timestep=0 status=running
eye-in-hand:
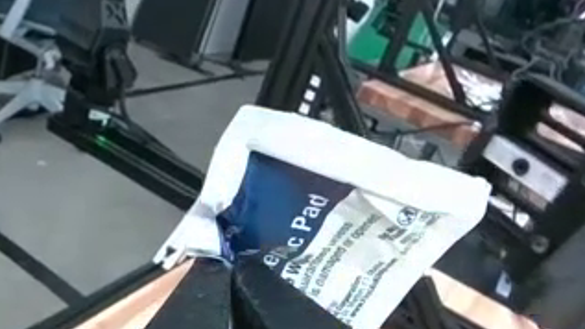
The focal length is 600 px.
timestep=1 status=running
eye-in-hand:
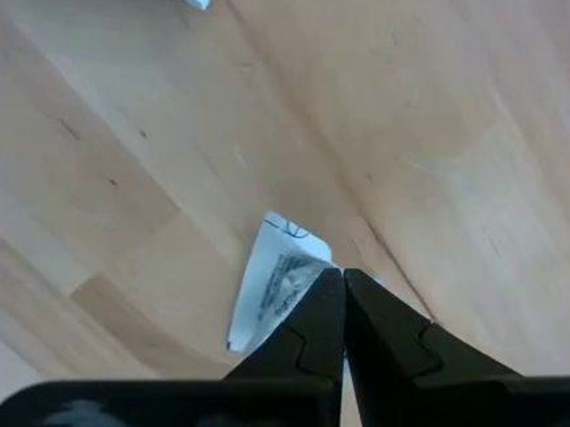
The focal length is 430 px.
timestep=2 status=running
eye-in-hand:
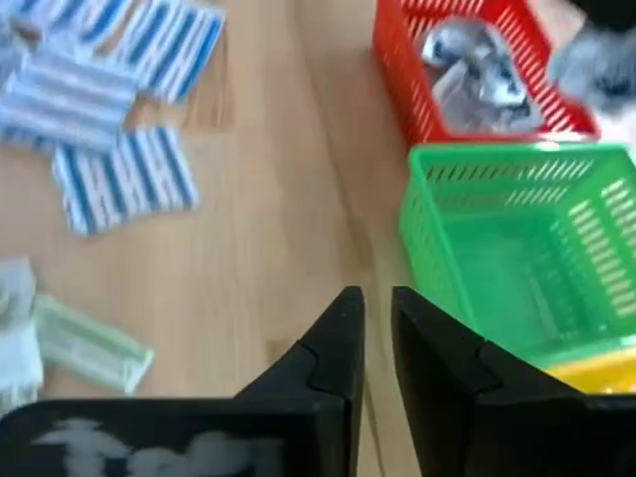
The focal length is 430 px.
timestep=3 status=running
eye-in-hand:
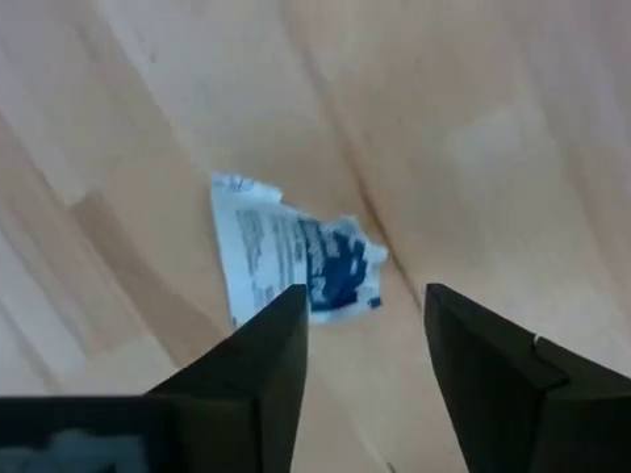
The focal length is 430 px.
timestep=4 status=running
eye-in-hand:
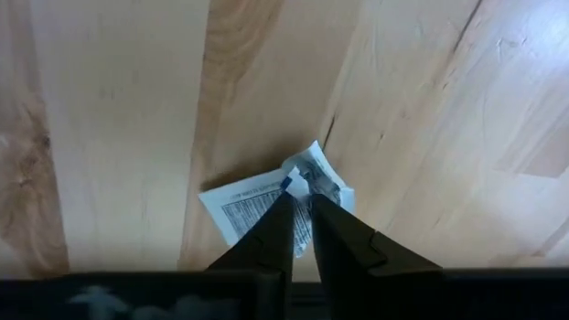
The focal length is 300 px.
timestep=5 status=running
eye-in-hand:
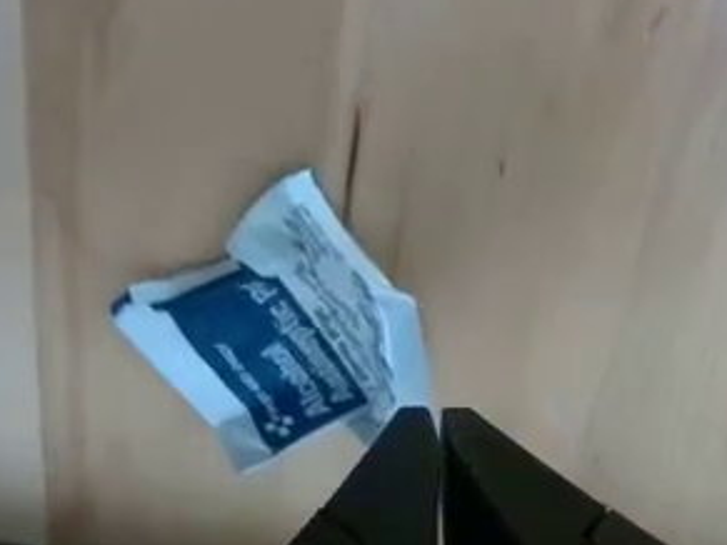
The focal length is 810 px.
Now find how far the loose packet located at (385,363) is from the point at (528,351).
2.4 cm

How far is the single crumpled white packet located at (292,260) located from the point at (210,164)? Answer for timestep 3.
3.6 cm

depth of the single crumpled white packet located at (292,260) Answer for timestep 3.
12.6 cm

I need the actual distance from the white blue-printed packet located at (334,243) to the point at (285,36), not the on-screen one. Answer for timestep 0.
49.4 cm

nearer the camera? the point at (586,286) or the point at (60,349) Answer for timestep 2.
The point at (60,349)

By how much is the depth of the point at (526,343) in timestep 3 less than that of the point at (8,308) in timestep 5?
6.2 cm

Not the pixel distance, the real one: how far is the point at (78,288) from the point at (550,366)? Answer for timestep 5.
7.8 cm

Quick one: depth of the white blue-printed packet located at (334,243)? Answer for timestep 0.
11.1 cm

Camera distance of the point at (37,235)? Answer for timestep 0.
196.5 cm

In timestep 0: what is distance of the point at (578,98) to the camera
21.3 cm

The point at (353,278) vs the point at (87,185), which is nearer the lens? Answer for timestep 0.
The point at (353,278)

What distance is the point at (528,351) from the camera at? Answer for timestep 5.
13.2 cm

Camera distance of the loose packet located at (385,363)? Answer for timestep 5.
12.8 cm

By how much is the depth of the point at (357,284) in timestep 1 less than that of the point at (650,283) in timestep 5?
3.3 cm

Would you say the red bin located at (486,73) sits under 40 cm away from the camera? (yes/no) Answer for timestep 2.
Yes

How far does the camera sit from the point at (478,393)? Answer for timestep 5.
13.6 cm

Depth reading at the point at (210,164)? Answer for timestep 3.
12.4 cm

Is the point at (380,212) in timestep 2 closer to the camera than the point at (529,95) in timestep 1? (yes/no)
No

